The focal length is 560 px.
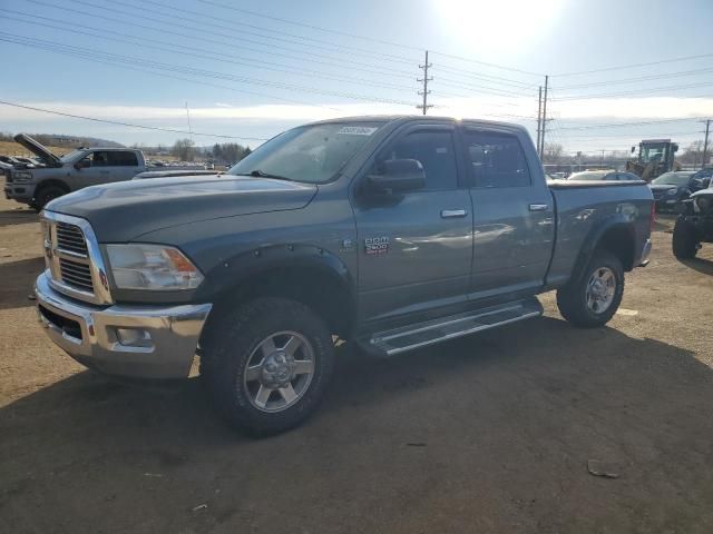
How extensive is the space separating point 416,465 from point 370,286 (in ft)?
4.07

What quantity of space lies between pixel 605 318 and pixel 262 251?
4349mm

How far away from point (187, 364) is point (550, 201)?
364 centimetres

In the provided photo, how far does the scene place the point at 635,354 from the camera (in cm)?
521

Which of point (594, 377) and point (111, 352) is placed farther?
point (594, 377)

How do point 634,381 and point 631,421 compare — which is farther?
point 634,381

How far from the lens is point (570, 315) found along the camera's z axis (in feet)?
19.6

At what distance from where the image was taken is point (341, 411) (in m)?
3.92

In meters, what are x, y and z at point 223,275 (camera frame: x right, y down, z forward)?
(-0.75, 0.05, 3.14)

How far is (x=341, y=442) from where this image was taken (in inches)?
136

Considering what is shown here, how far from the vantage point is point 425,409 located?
3.94 m

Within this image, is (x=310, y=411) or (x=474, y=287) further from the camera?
(x=474, y=287)

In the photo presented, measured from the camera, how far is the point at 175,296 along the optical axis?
3.04m

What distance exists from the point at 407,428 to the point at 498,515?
3.20ft

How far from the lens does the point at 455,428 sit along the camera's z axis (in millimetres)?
3658

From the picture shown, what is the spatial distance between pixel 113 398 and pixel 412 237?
8.00ft

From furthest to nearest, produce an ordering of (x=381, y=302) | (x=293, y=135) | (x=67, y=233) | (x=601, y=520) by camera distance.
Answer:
1. (x=293, y=135)
2. (x=381, y=302)
3. (x=67, y=233)
4. (x=601, y=520)

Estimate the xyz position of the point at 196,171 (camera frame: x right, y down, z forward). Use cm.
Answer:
(-139, -83, 486)

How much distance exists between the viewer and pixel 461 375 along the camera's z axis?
463 cm

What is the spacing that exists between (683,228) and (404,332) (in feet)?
28.1

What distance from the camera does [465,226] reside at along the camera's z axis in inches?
173

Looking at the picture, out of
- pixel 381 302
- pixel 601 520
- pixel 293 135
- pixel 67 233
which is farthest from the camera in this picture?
pixel 293 135

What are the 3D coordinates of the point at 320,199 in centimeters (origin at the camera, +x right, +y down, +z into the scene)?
(-24, -44, 363)
